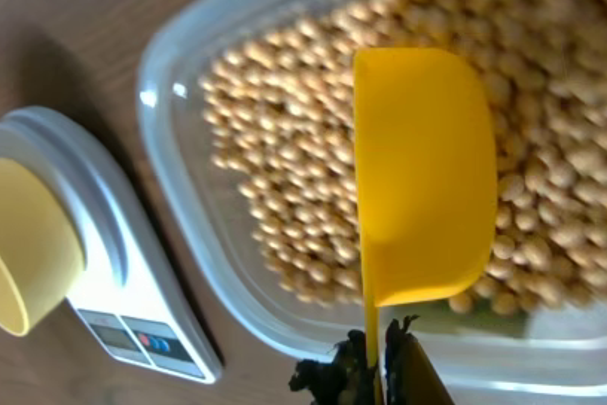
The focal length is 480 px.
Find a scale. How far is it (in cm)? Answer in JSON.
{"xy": [127, 301], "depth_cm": 34.6}
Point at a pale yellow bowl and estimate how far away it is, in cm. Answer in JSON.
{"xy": [2, 234], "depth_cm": 26.1}
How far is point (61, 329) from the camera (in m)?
0.52
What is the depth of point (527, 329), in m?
0.13
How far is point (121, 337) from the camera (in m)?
0.39
